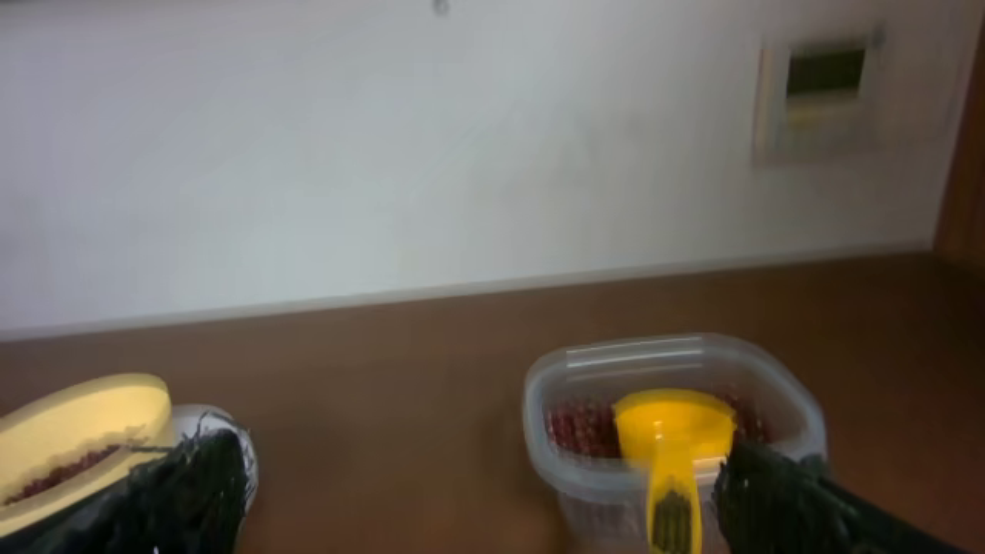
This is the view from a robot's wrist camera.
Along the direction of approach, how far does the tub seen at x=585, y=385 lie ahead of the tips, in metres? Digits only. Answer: 0.213
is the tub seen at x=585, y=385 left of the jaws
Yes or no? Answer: no
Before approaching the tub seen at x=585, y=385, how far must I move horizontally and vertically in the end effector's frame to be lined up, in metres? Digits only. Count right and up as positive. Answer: [0.066, -0.142]
